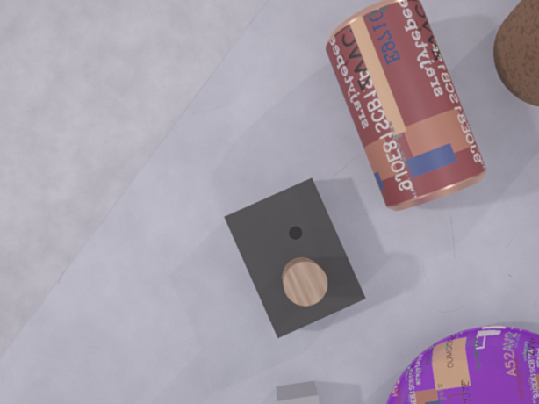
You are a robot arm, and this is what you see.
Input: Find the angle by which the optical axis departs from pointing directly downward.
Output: 3°.
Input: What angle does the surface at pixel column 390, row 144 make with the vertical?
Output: 44°.
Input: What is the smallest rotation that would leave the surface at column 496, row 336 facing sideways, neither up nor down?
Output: 53°.
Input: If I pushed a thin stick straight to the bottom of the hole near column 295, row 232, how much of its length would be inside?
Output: 0.9 centimeters.
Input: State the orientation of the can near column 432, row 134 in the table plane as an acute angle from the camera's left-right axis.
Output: 69°.
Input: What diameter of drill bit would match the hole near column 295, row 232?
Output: 0.9 centimeters.
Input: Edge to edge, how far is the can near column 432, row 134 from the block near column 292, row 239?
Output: 3.7 centimeters.
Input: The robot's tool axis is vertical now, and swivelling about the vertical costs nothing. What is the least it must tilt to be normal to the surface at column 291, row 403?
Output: 1°.
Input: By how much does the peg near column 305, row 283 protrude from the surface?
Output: 3.4 centimeters.
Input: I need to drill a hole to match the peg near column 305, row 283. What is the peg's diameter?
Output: 2.6 centimeters.
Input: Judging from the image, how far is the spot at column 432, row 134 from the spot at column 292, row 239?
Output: 10.9 centimeters.
